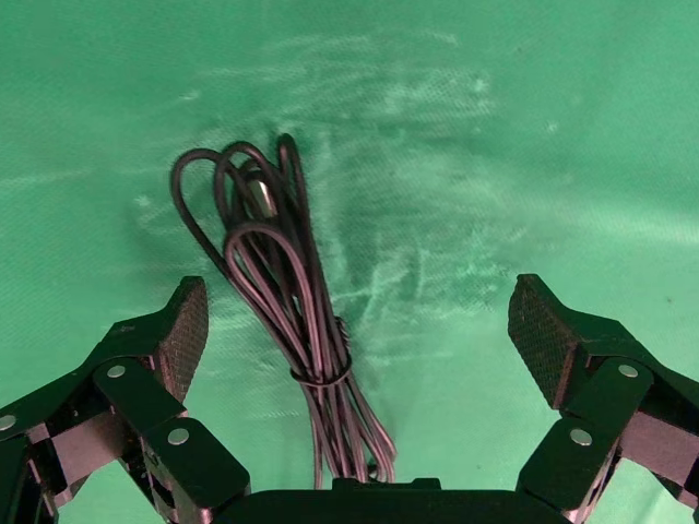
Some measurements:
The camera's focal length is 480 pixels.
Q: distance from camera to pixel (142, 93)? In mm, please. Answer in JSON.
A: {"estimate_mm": 137}
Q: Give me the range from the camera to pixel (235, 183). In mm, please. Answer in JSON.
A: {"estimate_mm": 146}
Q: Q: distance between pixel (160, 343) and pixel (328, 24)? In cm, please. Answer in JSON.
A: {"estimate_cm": 10.2}
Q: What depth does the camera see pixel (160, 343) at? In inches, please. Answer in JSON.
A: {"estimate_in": 4.3}
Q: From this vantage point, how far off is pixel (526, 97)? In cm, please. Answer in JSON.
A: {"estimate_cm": 15.8}
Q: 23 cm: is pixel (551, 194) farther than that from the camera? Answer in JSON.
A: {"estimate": false}
